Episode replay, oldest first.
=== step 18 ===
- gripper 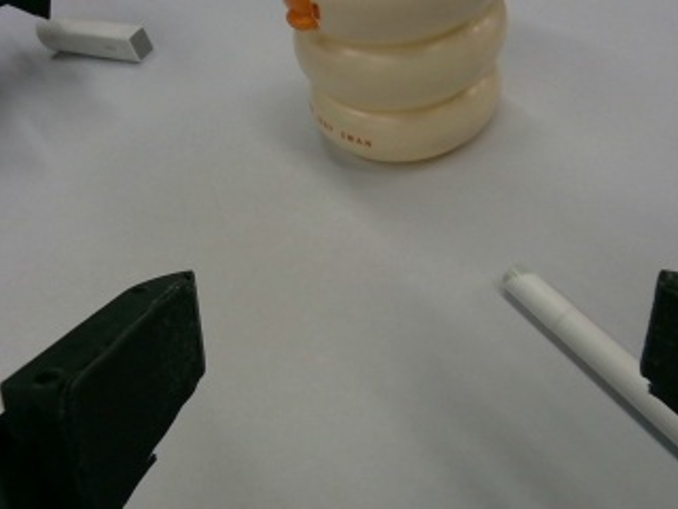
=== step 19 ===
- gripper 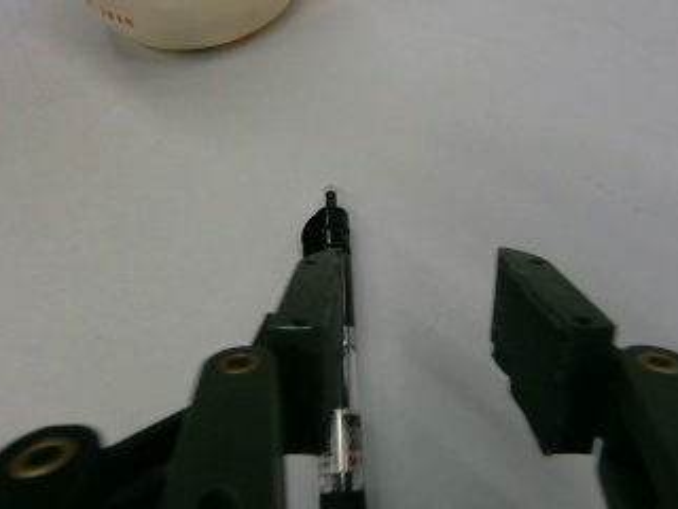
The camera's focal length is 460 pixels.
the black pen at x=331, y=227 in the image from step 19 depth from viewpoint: 16 centimeters
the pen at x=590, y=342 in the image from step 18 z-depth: 16 centimeters
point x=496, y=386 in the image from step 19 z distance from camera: 13 centimeters
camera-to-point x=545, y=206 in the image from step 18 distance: 21 centimeters
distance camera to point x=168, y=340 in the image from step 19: 15 centimeters
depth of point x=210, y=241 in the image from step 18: 23 centimeters
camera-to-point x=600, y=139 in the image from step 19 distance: 17 centimeters
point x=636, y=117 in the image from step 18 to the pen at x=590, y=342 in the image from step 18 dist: 14 centimeters
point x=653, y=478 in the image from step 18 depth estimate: 14 centimeters
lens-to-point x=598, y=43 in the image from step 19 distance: 20 centimeters
